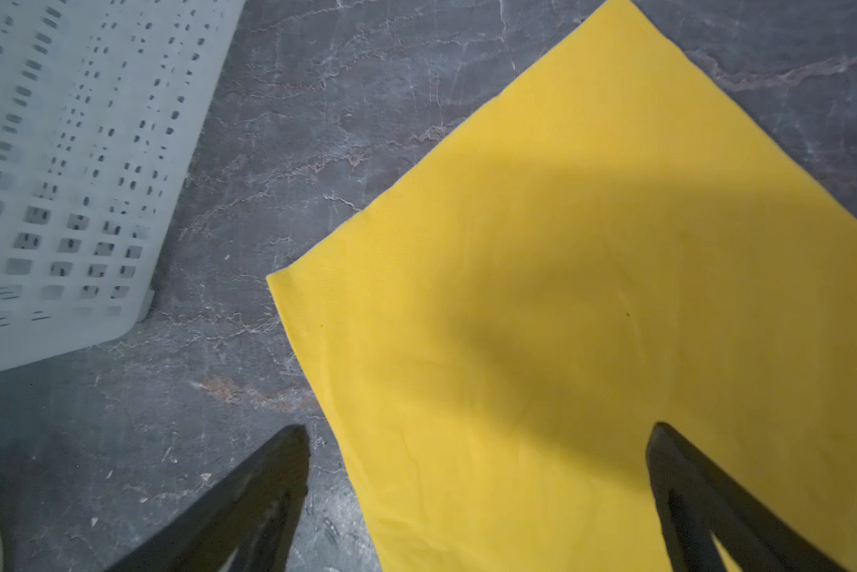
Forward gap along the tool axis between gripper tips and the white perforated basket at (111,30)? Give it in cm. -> 12.7 cm
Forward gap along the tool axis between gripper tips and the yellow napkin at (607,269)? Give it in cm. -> 5.0 cm
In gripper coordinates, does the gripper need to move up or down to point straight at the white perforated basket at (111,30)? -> up
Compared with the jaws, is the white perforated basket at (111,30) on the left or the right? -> left
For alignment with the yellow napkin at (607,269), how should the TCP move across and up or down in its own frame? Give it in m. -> 0.050 m right / 0.024 m up
